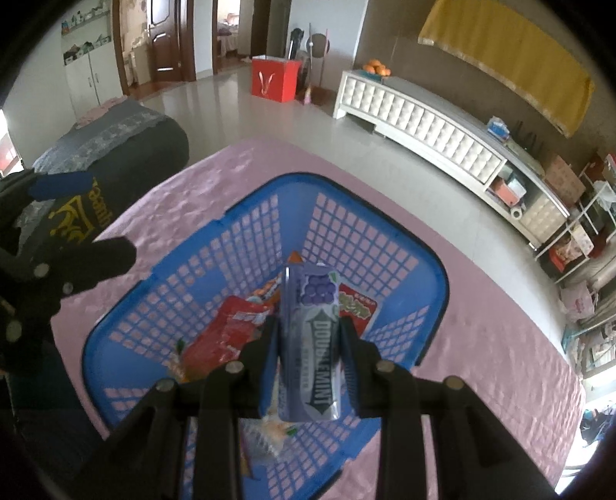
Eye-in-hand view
**Question:** Relative to the camera, is the purple Doublemint gum pack near <314, 346> nearer than the blue plastic basket near <387, 216>?
1. No
2. Yes
**Answer:** 2

**Question:** Give the depth of point <314, 224> relative to the camera.
1. 9.6 cm
2. 23.8 cm
3. 6.1 cm
4. 15.1 cm
**Answer:** 2

**Question:** As seen in the photo, which lies farther from the camera: point <185, 250> or point <350, 255>?
1. point <185, 250>
2. point <350, 255>
**Answer:** 2

**Question:** Which sits closer to the camera, point <471, 430> or point <356, 447>, in this frame?
1. point <471, 430>
2. point <356, 447>
**Answer:** 1

**Question:** how far between the purple Doublemint gum pack near <314, 346> and the blue plastic basket near <387, 216>
1. 13.2 cm
2. 20.8 cm
**Answer:** 1

